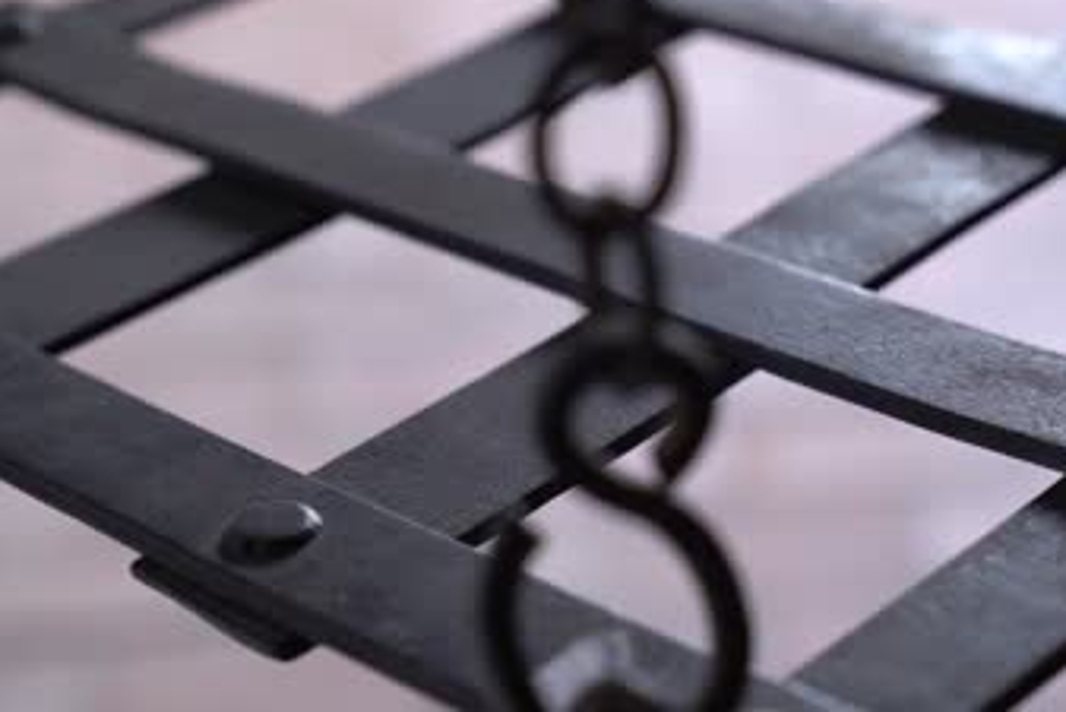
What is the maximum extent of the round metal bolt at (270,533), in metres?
0.014 m
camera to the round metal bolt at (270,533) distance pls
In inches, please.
24.2 in
